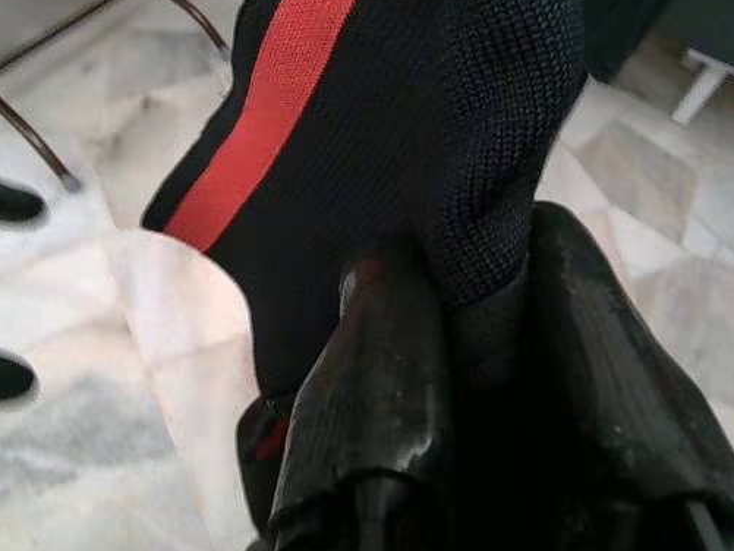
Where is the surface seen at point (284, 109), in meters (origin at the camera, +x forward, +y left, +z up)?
(0.113, 0.016, 0.032)

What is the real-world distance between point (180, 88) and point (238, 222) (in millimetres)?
1173

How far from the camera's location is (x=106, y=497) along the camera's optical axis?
2.658 ft

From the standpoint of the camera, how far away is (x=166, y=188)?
149mm

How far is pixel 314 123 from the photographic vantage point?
11.0cm

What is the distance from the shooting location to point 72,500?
2.634ft

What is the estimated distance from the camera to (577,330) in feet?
0.202

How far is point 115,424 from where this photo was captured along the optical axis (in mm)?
859

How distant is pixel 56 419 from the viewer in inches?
33.55

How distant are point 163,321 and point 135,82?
1.774 ft

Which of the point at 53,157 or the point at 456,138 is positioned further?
the point at 53,157

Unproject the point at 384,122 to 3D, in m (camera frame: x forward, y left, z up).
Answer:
(0.095, -0.003, 0.024)

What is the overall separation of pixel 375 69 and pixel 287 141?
30mm

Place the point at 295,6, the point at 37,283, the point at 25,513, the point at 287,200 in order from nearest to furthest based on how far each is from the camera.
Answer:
the point at 295,6 < the point at 287,200 < the point at 25,513 < the point at 37,283

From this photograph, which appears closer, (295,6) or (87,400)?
(295,6)

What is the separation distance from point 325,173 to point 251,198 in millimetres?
24

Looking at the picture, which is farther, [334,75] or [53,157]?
[53,157]

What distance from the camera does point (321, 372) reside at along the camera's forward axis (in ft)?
0.206

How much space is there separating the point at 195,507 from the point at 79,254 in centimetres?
45.8

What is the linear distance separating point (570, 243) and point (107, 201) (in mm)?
1090

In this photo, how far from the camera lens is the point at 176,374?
90.6 cm

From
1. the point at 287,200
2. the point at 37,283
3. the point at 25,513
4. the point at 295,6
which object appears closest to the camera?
the point at 295,6

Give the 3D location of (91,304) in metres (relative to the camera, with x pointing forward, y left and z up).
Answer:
(0.944, 0.436, -0.045)
